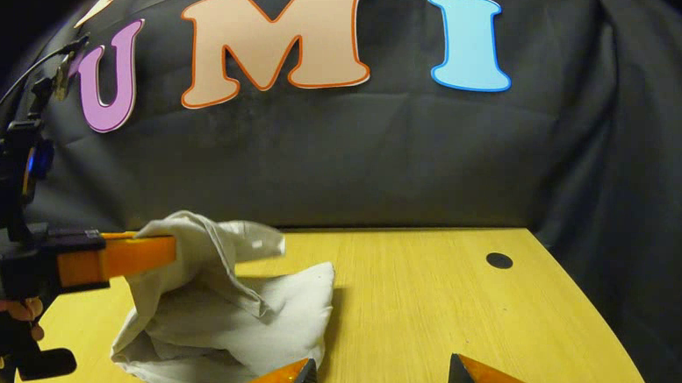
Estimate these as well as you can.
<question>Estimate depth: pixel column 583, row 224. Answer in centimetres. Reply in plain English.</question>
<answer>Around 50.1 cm.</answer>
<question>Tell me the distance from the viewpoint to pixel column 426, row 251. Answer in centimetres. Reply in plain English.</question>
<answer>I'd say 53.2 cm.</answer>
<question>What's the as-the-crow-flies distance from pixel column 484, row 126 to pixel column 490, row 117 (centimetres)? Reply in plain English.</question>
<answer>The distance is about 2.6 cm.</answer>
<question>Estimate depth: pixel column 484, row 126. Answer in centimetres. Reply in plain English.</question>
<answer>The depth is 50.2 cm.</answer>
<question>Distance, pixel column 388, row 81 to pixel column 506, row 170 (centimetres)? Reply in plain English.</question>
<answer>About 32.0 cm apart.</answer>
<question>i need the depth for pixel column 388, row 81
Answer in centimetres. Reply in plain English.</question>
<answer>50.8 cm from the camera.</answer>
<question>Based on this photo, what's the distance between pixel column 295, row 149 and pixel column 426, row 251 (centimetres)? Reply in plain English.</question>
<answer>Approximately 35.6 cm.</answer>
